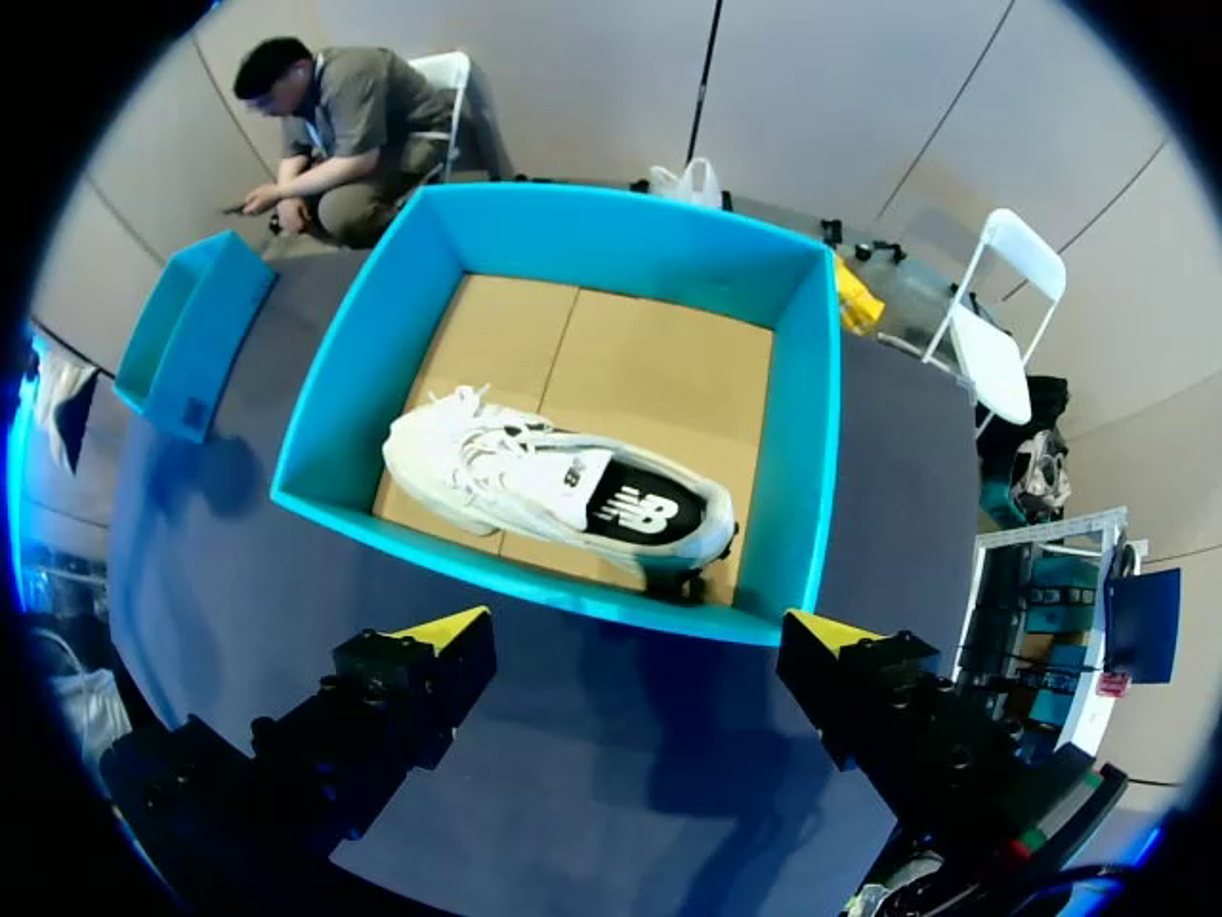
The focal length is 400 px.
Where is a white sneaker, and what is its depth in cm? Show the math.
Position in the image: (489, 467)
Endpoints: (540, 538), (581, 433)
Span in the image = sqrt((581 - 540)^2 + (538 - 433)^2) = 113 px
Physical span ≈ 7.2 cm
Distance = focal length * physical span / span in the image = 400 * 7.2 / 113 = 25.5 cm
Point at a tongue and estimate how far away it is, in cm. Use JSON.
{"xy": [558, 478], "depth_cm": 24.3}
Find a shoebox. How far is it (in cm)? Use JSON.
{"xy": [697, 352], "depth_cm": 38.6}
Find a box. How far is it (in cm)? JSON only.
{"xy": [728, 266], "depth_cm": 32.2}
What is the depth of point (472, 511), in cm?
27.0
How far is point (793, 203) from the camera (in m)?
1.290
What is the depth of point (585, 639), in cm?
32.7
